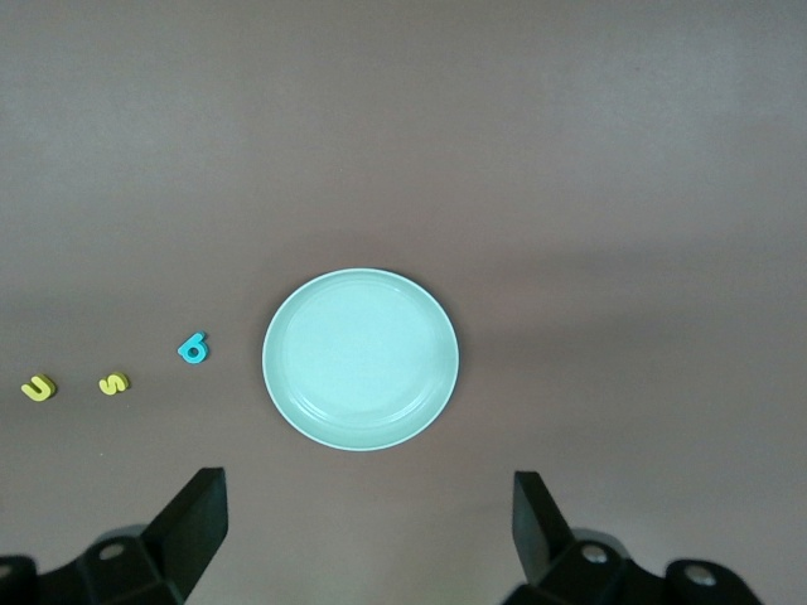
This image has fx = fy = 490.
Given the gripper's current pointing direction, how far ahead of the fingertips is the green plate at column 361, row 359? ~34.9cm
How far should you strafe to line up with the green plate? left: 3.4cm
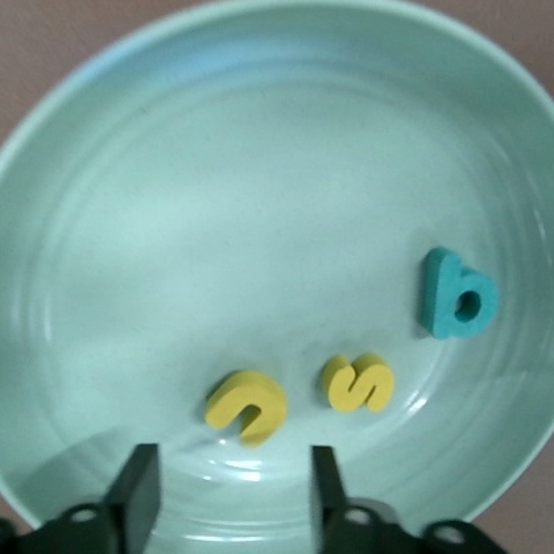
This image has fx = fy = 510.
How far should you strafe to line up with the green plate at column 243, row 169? right: 0.3cm
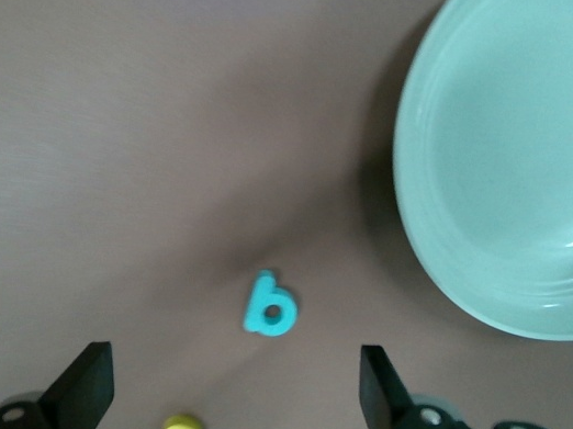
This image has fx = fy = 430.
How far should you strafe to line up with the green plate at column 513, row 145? right: 13.1cm
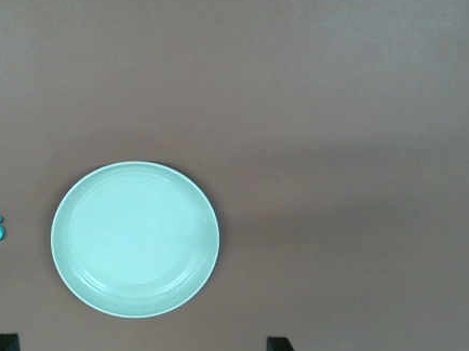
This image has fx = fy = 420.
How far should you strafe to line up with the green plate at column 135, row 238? left: 3.3cm
